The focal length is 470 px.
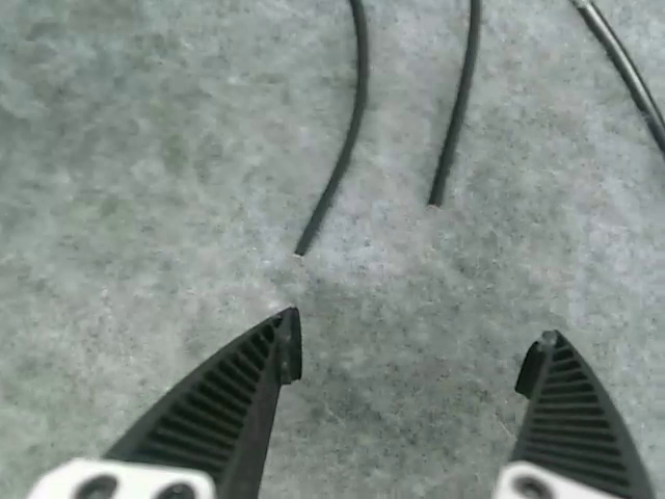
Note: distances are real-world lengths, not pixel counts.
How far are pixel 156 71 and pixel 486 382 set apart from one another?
0.14 metres

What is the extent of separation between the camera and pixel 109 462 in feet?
0.25

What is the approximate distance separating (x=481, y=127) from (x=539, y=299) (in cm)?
6.3

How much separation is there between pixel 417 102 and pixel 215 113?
0.220 feet

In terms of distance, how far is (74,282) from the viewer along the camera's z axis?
13.4 cm

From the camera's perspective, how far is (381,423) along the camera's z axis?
0.479ft

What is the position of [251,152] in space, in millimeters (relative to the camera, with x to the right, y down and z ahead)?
(-28, -31, 147)

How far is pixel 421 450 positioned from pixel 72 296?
114mm

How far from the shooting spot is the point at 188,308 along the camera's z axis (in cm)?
13.9

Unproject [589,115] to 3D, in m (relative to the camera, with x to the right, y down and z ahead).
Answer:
(0.091, -0.049, 0.172)

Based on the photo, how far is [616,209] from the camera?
0.556ft

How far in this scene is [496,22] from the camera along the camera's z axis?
170 mm

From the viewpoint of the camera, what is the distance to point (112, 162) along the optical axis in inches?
5.49

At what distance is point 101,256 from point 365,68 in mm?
100

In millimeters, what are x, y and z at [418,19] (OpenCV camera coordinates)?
(26, -80, 164)

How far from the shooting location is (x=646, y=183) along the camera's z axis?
0.17 metres

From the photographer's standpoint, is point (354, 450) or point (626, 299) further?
point (626, 299)

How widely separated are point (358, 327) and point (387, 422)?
3.0 centimetres

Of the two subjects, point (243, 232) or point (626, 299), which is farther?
point (626, 299)

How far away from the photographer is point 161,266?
0.456 feet
